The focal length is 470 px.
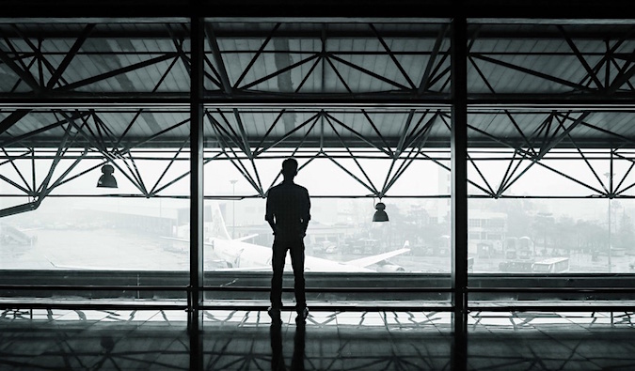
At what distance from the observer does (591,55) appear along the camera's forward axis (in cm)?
846

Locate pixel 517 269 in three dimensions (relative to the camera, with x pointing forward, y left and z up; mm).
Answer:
(24625, -10399, -4345)

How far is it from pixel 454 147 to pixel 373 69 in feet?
13.3

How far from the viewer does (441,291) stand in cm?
510

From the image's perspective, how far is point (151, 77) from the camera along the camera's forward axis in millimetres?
9383

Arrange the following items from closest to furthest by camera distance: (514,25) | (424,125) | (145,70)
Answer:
1. (514,25)
2. (145,70)
3. (424,125)

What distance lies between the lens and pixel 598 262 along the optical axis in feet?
78.9

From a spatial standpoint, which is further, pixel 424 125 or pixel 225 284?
pixel 225 284

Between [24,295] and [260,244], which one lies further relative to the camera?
[260,244]

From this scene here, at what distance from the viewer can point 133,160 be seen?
493 inches

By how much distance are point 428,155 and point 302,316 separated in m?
8.65

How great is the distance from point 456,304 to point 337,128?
758cm

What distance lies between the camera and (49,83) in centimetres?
690

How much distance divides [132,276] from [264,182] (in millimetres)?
5031

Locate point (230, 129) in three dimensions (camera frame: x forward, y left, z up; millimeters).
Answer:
(10898, 1988, 1296)

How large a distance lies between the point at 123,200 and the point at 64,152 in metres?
3.57

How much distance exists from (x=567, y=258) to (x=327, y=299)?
1749 cm

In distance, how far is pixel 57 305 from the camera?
217 inches

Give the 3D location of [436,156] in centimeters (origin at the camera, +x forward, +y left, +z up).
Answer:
(1295, -326, 80)

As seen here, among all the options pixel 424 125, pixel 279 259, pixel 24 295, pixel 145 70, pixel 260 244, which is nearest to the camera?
pixel 279 259

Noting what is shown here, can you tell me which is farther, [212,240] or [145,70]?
[212,240]

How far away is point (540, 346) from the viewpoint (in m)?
4.20

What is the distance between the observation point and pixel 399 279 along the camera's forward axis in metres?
13.3
